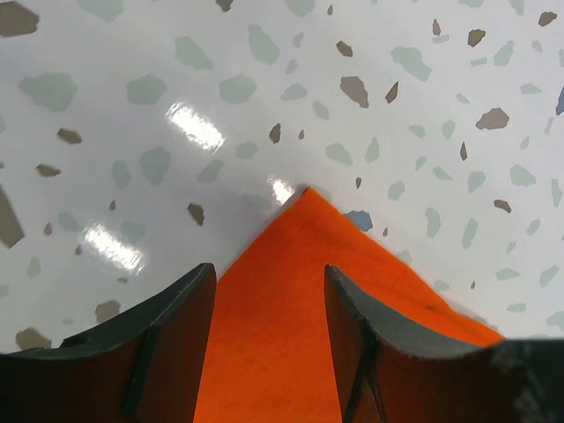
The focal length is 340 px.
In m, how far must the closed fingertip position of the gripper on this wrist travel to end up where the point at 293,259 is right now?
0.048

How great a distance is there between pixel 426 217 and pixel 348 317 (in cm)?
13.4

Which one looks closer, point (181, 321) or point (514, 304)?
point (181, 321)

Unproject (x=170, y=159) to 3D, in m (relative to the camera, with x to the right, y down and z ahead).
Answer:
(-0.061, -0.028, 0.177)

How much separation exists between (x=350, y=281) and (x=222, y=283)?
0.306ft

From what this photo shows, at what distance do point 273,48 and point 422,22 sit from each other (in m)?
0.086

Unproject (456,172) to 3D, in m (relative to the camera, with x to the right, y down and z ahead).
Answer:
(0.102, -0.025, 0.206)

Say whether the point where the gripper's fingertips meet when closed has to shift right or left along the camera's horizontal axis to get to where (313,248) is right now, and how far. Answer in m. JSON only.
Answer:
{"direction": "right", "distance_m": 0.023}

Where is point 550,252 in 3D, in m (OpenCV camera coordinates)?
(0.175, 0.025, 0.226)

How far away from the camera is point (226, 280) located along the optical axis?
0.624ft

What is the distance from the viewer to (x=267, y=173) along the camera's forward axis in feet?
0.613

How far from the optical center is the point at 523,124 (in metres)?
0.210

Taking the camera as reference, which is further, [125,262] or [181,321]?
[125,262]

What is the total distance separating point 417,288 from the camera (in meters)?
0.211

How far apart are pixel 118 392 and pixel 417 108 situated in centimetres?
19.5

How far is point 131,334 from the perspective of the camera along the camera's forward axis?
0.075 meters

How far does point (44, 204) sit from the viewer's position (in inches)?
6.68

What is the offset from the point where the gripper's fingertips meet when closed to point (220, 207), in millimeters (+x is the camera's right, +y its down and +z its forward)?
(-28, -28, 37)

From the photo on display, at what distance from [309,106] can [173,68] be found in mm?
73

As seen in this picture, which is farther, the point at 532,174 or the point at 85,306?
the point at 532,174

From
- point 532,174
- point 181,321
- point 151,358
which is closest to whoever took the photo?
point 151,358

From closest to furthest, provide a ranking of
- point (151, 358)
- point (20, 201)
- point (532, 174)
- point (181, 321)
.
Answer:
point (151, 358) < point (181, 321) < point (20, 201) < point (532, 174)

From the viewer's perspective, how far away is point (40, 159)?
16.6 cm

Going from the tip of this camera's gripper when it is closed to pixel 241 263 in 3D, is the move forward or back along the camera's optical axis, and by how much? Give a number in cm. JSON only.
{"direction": "forward", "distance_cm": 4.2}

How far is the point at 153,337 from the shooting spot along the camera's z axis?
78mm

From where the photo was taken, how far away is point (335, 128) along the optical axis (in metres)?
0.190
